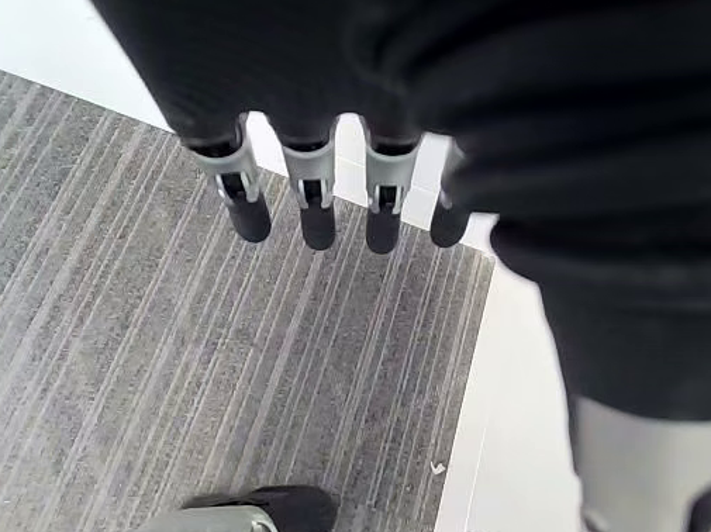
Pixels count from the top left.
Range to the spot at x=242, y=68?
=> approximately 8.2 centimeters
What's the depth to the spot at x=631, y=225?
=> approximately 6.2 centimeters
If I'm looking through this camera, how far away is the spot at x=623, y=317?
=> approximately 6.8 centimeters
Is the spot at x=218, y=118 set back farther from the camera than the spot at x=541, y=407? Answer yes or no.
=> no
